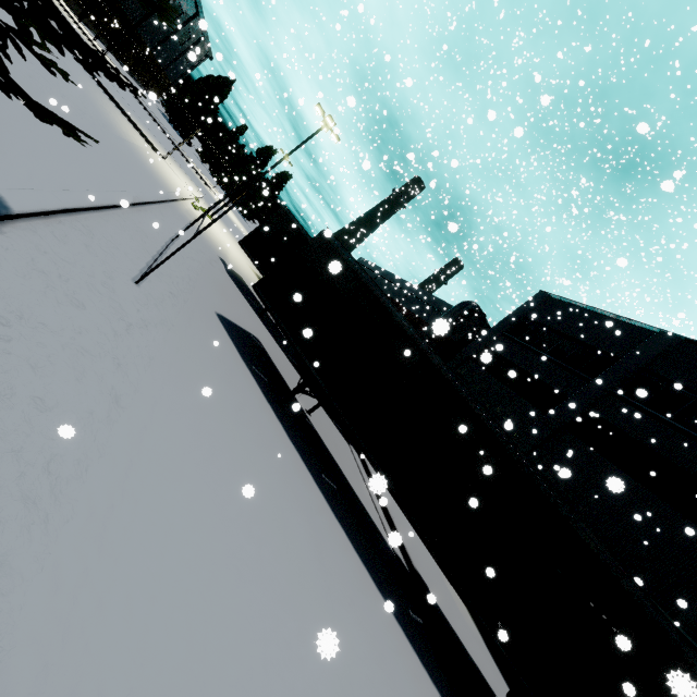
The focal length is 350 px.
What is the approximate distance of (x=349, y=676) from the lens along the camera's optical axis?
15.2 ft

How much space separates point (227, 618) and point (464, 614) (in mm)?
13218

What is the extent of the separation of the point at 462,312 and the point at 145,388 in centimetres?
2463

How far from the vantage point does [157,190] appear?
13625 millimetres

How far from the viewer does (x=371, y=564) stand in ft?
26.0

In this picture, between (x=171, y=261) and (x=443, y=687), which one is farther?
(x=171, y=261)

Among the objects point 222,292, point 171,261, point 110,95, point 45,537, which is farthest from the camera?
point 110,95

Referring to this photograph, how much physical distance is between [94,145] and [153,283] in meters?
6.07

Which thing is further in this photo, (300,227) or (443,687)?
(300,227)

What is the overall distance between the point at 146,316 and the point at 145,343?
0.82 m

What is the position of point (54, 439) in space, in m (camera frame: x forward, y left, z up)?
(3.14, 2.64, -0.82)

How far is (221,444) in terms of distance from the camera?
5.77m

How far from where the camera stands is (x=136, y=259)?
7566 mm

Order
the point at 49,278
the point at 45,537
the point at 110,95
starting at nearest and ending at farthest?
the point at 45,537, the point at 49,278, the point at 110,95

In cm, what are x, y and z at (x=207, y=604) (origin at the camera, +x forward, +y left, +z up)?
(350, 142, -257)

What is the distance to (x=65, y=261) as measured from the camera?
5152 millimetres

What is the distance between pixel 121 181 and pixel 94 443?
31.3 ft

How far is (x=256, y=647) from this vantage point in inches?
144

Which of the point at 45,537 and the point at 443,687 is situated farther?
the point at 443,687

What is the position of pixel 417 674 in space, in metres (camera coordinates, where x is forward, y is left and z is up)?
(6.36, -1.26, -5.96)

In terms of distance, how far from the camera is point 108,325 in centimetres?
502

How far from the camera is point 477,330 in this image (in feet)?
85.9

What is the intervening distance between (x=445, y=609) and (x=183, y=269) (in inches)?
478
